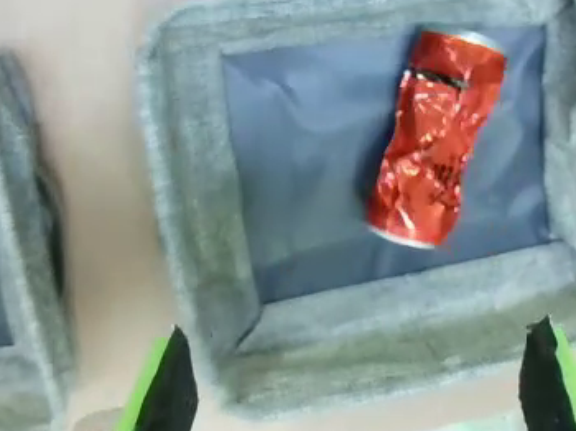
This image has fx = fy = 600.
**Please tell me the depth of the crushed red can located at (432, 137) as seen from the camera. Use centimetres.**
about 32.7cm

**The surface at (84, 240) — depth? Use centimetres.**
about 35.5cm

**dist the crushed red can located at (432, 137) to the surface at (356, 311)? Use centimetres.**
about 12.4cm

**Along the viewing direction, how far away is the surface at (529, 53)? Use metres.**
about 0.353m

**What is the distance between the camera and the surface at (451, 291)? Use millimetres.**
about 387mm

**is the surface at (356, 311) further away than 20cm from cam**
yes

